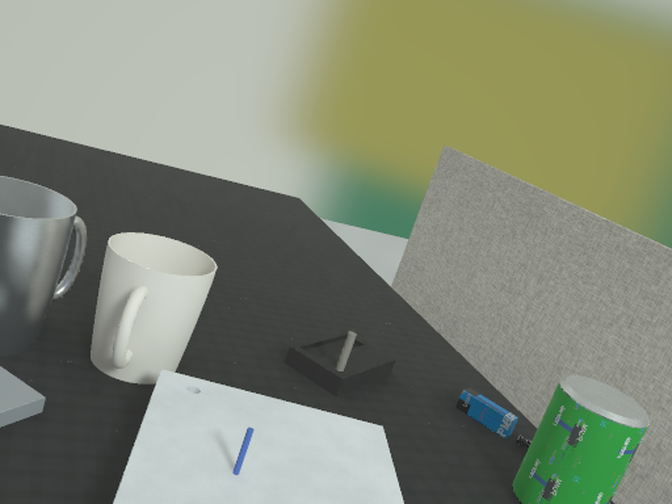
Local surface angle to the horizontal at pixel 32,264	89°
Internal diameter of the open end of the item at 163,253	0.086 metres
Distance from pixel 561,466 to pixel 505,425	0.139 metres
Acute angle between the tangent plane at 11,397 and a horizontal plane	0°
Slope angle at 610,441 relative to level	90°
